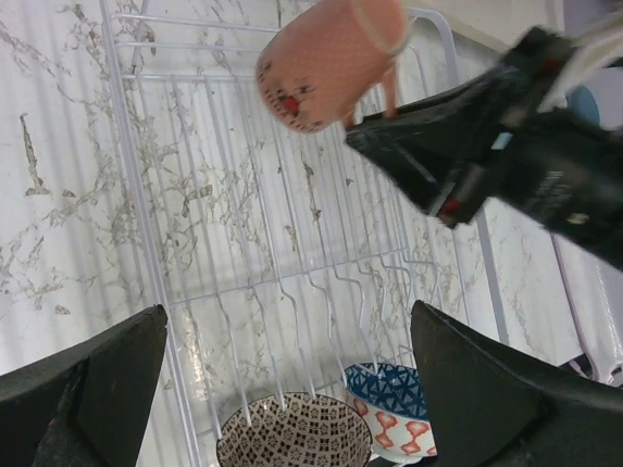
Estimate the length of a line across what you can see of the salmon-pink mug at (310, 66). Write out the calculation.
Actual size ≈ 9.0 cm
Edges: (257, 66), (395, 66)
Size in the image = 395 - 257 = 138 px
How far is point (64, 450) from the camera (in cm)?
8.3
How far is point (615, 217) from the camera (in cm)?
20.4
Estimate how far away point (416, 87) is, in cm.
53.1
